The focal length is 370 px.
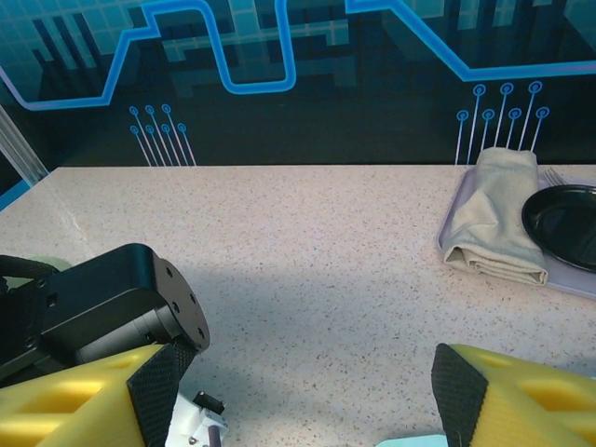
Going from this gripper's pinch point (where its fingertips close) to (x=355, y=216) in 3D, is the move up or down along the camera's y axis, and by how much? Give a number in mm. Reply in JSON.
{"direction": "up", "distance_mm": 51}

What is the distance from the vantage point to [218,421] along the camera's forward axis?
0.887 feet

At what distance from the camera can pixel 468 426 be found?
2.94 inches

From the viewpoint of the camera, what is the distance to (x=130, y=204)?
681mm

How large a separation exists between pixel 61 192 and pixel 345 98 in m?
0.613

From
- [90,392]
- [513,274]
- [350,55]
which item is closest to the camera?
[90,392]

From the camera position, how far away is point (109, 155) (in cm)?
79.5

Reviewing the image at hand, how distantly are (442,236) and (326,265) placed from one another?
164 mm

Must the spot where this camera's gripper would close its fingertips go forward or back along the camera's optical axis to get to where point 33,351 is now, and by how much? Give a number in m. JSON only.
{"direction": "forward", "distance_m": 0.058}

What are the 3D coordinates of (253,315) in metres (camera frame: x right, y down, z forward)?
(-0.056, 0.108, 0.446)

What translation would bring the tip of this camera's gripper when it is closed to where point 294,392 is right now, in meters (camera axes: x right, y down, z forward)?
(-0.006, 0.132, 0.273)

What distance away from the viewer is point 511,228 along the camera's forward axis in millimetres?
459

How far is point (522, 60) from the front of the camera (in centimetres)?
50.0

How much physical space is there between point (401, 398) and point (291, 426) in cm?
10.8

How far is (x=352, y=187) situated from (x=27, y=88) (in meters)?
0.681

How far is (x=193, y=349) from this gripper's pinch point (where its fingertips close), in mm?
117

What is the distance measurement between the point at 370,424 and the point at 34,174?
0.919m

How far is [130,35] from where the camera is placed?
60.5 cm

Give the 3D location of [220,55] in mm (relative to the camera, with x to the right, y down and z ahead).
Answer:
(-129, -281, 592)

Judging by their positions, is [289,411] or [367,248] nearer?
[289,411]

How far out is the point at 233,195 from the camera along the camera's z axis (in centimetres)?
65.0

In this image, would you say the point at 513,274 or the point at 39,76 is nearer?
the point at 513,274

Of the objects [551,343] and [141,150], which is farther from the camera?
[141,150]

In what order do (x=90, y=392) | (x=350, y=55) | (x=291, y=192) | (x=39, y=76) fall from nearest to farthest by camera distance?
1. (x=90, y=392)
2. (x=350, y=55)
3. (x=291, y=192)
4. (x=39, y=76)

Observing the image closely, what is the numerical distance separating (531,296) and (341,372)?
0.232 meters

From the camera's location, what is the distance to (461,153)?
0.607 metres

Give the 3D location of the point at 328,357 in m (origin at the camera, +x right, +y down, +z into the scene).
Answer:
(0.031, 0.139, 0.389)
